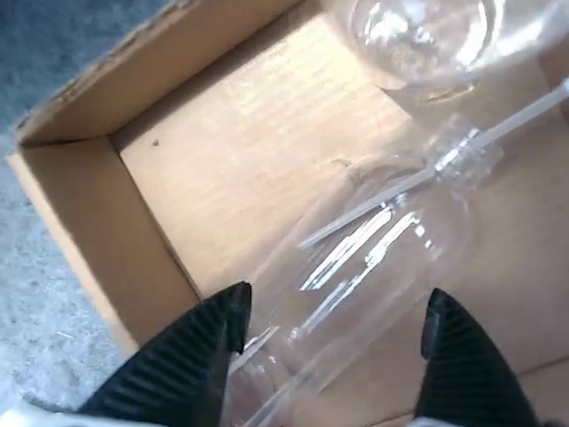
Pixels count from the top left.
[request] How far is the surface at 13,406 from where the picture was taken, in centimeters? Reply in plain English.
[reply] The camera is separated from the surface at 13,406 by 21.5 cm.
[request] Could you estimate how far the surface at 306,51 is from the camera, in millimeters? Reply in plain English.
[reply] The camera sees the surface at 306,51 at a depth of 139 mm.
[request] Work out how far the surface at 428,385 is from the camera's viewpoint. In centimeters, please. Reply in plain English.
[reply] Along the camera's viewing axis, the surface at 428,385 is 8.5 cm out.
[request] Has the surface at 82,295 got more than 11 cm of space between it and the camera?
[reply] yes
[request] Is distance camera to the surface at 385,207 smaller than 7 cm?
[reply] no
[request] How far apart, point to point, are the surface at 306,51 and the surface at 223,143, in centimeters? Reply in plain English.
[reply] As the crow flies, the surface at 306,51 to the surface at 223,143 is 4.2 cm.
